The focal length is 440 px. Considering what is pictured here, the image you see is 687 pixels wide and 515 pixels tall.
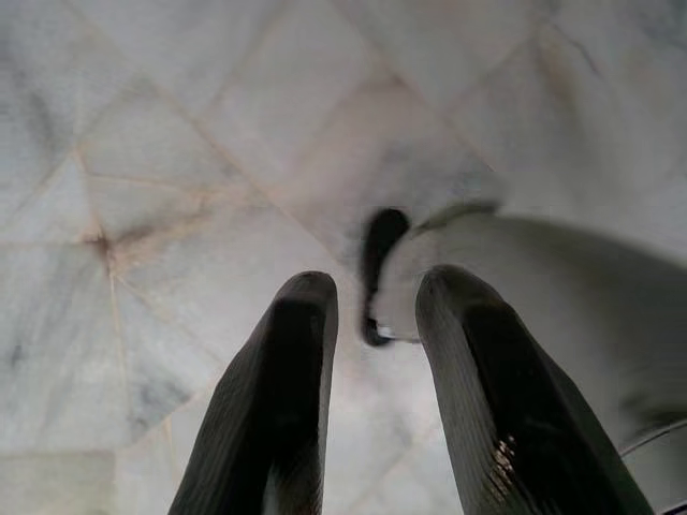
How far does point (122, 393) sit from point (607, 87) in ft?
2.794

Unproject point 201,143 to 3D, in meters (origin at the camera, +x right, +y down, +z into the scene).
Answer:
(-0.209, -0.165, 0.626)

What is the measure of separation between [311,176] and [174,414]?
41.7 cm

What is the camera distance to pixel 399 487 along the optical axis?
0.671 m

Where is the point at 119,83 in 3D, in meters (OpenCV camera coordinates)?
(-0.325, -0.251, 0.622)

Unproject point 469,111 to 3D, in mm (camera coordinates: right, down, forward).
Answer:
(177, -210, 622)

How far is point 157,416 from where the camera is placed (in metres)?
0.662

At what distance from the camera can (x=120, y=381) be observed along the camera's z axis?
659mm

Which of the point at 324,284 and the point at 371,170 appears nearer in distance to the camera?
the point at 324,284

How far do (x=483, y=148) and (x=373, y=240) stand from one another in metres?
0.208

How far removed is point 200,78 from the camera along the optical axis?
0.619 meters

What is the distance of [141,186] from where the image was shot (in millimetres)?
633

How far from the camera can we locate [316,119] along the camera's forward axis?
622 mm

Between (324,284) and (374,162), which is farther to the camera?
(374,162)

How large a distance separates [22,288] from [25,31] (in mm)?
371

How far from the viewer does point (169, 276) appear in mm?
644

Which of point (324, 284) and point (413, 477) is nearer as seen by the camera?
point (324, 284)

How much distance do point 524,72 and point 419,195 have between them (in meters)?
0.231

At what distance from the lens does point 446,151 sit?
2.053 ft

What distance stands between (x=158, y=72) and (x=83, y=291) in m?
0.341

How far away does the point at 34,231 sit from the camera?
25.25 inches
